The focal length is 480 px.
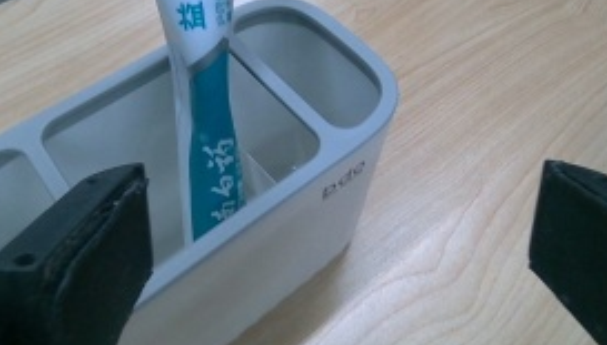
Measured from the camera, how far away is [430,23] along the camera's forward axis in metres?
0.35

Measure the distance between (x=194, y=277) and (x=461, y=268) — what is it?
161 millimetres

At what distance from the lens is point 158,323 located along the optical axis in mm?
156

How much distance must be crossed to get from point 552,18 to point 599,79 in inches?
2.41

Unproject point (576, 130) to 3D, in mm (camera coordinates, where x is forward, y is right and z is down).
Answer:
(302, 170, -26)

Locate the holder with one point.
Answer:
[247,272]

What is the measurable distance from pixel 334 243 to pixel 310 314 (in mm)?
39

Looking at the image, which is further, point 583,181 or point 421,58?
point 421,58

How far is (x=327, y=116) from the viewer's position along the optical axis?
207mm

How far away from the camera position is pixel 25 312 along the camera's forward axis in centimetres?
6.1

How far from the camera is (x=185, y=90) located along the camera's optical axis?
156 mm

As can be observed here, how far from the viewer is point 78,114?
165 mm

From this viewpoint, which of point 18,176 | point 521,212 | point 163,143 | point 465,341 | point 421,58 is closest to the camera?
point 18,176

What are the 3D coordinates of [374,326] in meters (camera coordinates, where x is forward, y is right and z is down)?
(0.236, 0.034, 0.074)

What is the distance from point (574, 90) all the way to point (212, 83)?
267 millimetres

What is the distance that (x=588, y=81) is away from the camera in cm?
32.4

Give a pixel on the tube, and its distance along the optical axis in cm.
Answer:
[203,61], 14.9 cm

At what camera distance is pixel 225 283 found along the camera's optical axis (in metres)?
0.17

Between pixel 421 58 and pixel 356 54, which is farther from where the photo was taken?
pixel 421 58
